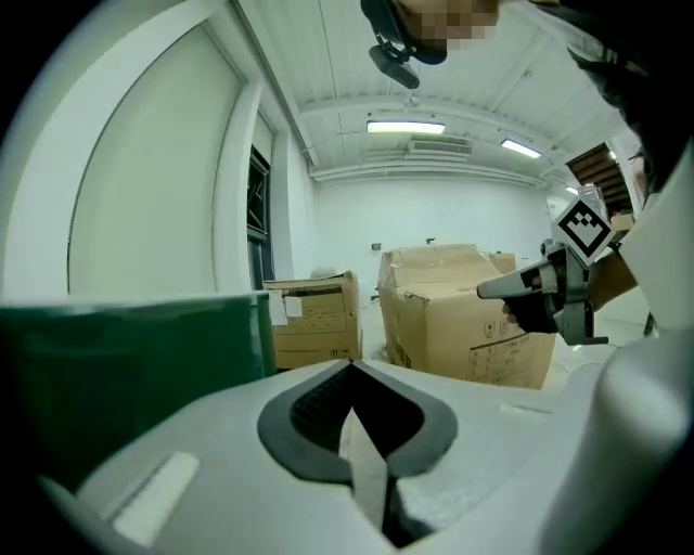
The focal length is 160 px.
- is the point at x=315, y=220 further away than 500 cm from cam
Answer in JSON.
- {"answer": false}
- The point at x=257, y=138 or the point at x=330, y=173, farther from camera? Answer in JSON.
- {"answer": "point at x=330, y=173"}
- If you stretched a string from the point at x=257, y=138 straight to the point at x=415, y=144, how long would it be in cm? Answer in JSON.
- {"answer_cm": 236}
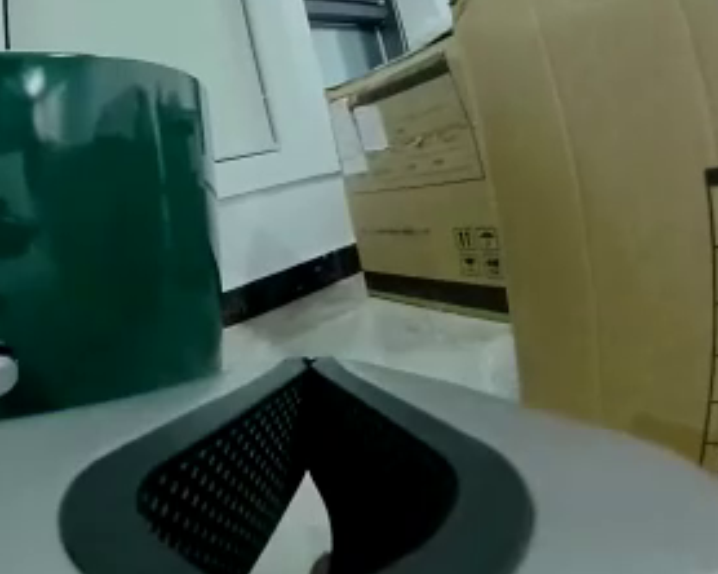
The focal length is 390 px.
- is the point at x=349, y=277 further away than 300 cm from cam
Answer in JSON.
- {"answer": false}
- The point at x=246, y=68 or the point at x=574, y=177, farther from camera? Answer in JSON.
- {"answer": "point at x=246, y=68"}
- If you stretched a string from the point at x=324, y=233 straight to the point at x=636, y=340, how long would it be in cm? Answer in JSON.
- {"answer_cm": 97}
